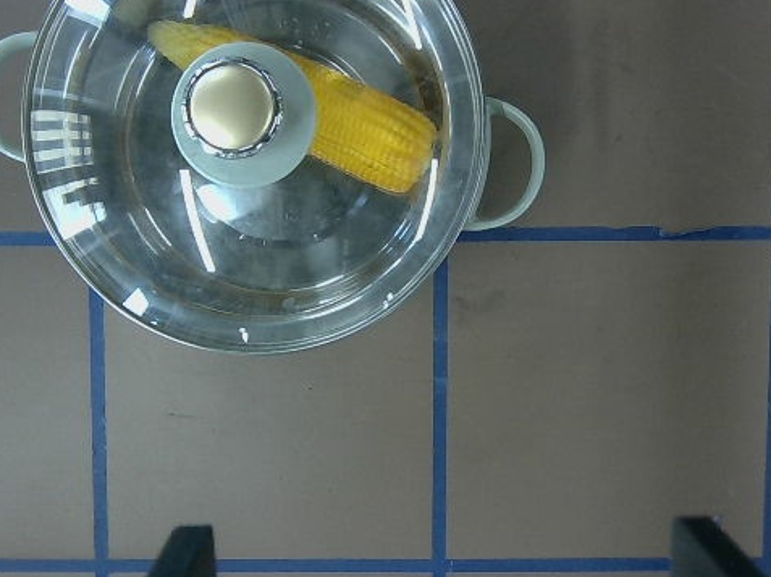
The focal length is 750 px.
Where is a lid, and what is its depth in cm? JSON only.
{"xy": [254, 123], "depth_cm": 32.8}
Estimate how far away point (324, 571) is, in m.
0.538
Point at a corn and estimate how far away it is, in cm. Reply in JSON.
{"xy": [372, 138], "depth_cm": 42.4}
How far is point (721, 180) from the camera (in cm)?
51.9
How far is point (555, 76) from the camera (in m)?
0.516
